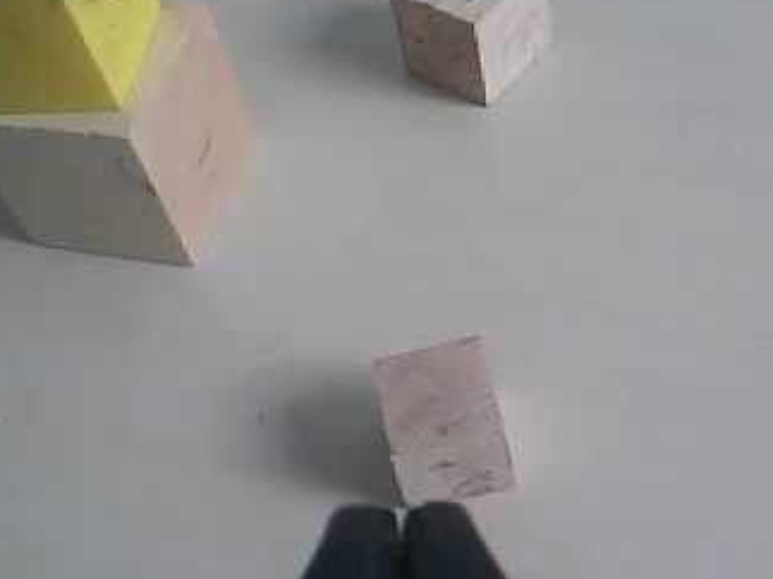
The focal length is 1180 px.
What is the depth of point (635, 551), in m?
0.39
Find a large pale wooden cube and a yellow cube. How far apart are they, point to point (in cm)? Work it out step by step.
Large pale wooden cube: at (130, 168), depth ≈ 45.5 cm
Yellow cube: at (37, 22), depth ≈ 41.9 cm
Difference across the image ≈ 5.5 cm
Depth difference = 45.5 - 41.9 = 3.6 cm
Total distance = √(difference across the image² + depth difference²) = √(5.5² + 3.6²) = 6.6 cm
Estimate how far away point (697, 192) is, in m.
0.48
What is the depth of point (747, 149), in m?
0.48
